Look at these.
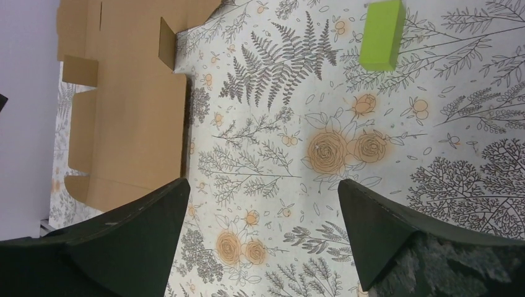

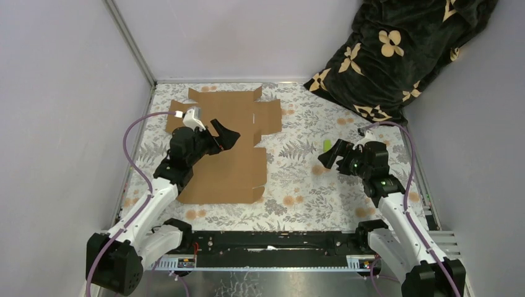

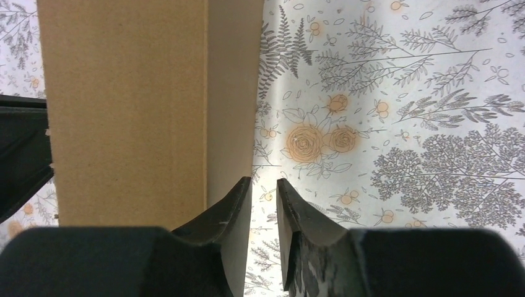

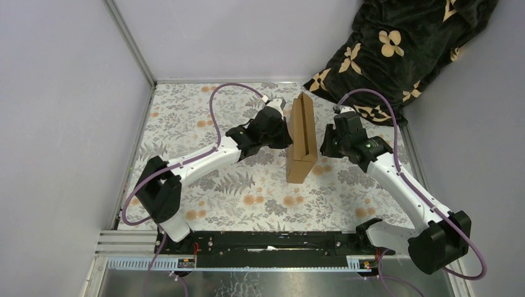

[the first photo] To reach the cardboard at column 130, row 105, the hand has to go left.
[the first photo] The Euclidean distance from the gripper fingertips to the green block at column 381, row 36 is 16.1cm.
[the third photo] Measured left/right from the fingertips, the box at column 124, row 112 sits 7.0cm left.
